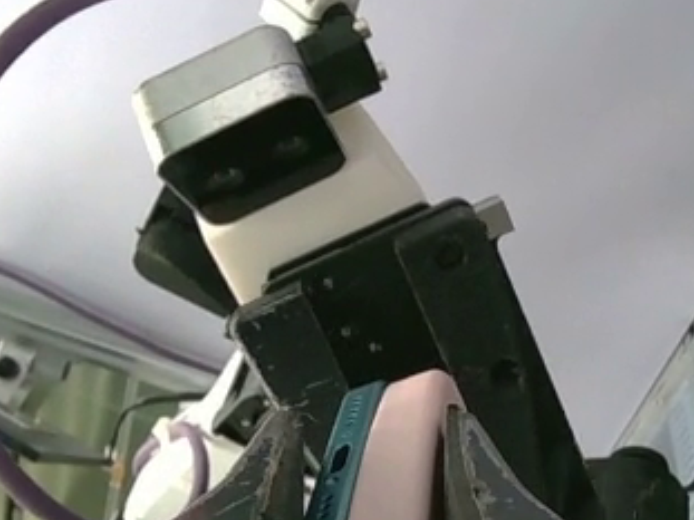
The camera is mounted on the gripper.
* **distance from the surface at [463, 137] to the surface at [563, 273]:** 15.1 centimeters.
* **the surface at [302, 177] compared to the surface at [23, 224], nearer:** The surface at [302, 177].
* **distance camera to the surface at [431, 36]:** 64.2 centimeters.
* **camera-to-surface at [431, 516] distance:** 11.3 centimeters.
